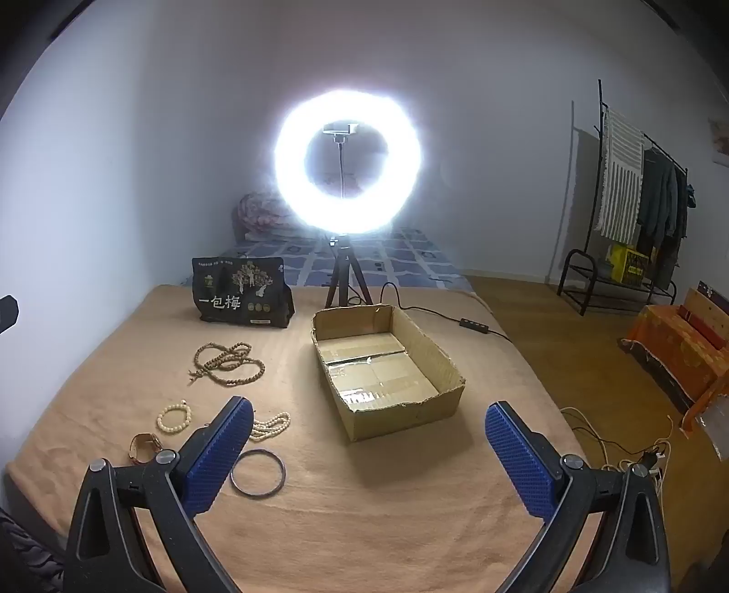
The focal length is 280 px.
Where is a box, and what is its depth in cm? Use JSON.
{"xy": [391, 379], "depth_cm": 44.9}
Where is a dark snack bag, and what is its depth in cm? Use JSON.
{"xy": [241, 291], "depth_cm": 56.3}
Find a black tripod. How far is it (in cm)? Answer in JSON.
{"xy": [345, 254], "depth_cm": 56.1}
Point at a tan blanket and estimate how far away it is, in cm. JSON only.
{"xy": [418, 509], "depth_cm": 25.7}
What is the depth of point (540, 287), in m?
1.877
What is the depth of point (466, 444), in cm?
33.9
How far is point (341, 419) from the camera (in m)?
0.375
